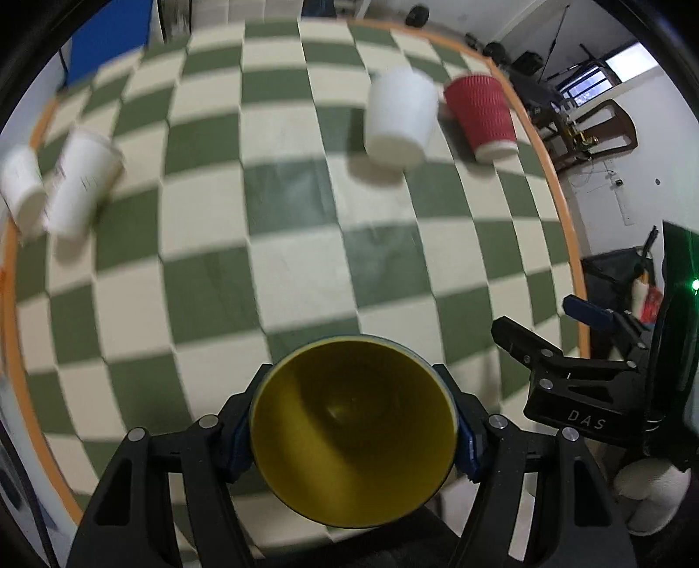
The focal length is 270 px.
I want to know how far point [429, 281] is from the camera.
approximately 25.8 cm
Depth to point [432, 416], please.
approximately 8.8 cm
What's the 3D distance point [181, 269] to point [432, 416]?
approximately 21.1 cm
